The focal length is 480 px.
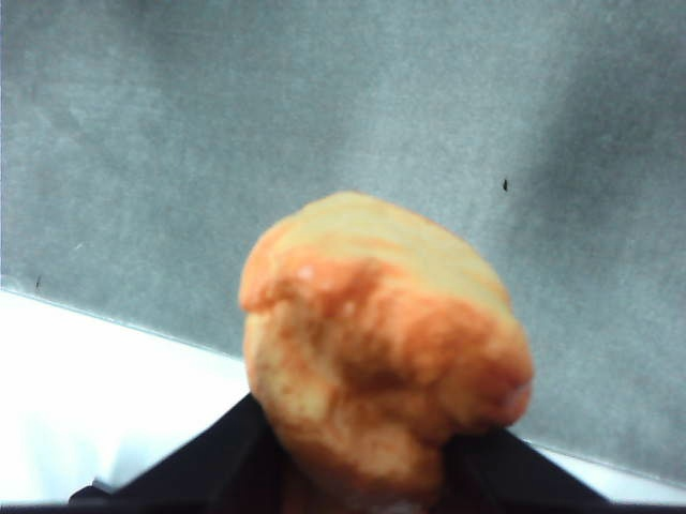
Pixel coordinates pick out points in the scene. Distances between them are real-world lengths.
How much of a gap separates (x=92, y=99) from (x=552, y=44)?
297 mm

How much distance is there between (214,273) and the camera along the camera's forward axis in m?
0.315

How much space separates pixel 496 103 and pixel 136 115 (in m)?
0.233

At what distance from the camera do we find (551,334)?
24.5 cm

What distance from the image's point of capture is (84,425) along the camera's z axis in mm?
368

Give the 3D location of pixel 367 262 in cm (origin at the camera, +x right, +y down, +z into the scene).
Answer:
(0.3, 0.1, 7.9)

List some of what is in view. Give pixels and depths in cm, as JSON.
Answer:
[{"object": "bread", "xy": [382, 343], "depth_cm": 7.3}]

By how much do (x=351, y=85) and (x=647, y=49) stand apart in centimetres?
14.4

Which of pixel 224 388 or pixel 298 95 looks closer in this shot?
pixel 298 95

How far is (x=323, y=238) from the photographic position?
84mm

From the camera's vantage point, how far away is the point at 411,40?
0.843ft

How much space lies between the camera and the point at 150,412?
344 mm

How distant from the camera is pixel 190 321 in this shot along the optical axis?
0.325 meters

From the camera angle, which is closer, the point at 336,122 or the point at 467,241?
the point at 467,241

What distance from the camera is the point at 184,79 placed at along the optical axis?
31.0 cm

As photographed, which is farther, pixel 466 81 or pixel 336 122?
pixel 336 122

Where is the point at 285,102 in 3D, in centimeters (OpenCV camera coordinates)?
(-3.9, -9.1, 28.6)

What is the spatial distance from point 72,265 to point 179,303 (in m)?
0.099
